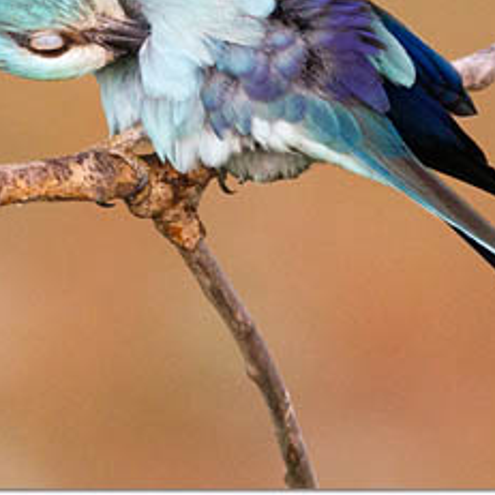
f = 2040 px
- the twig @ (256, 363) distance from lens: 0.753 metres.
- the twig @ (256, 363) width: 0.010 metres.
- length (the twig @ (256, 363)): 0.101 metres.
